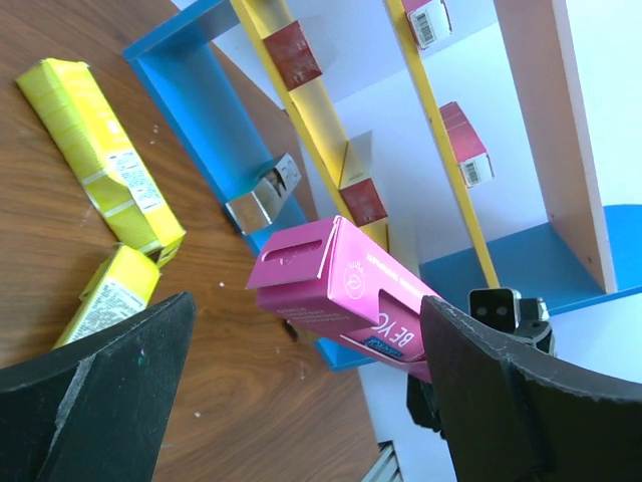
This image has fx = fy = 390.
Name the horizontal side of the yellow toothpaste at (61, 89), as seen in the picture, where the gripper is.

right

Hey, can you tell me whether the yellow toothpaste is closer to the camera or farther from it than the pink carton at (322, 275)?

farther

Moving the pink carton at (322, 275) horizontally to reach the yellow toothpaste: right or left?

left

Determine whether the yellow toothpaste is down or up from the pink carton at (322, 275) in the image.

up

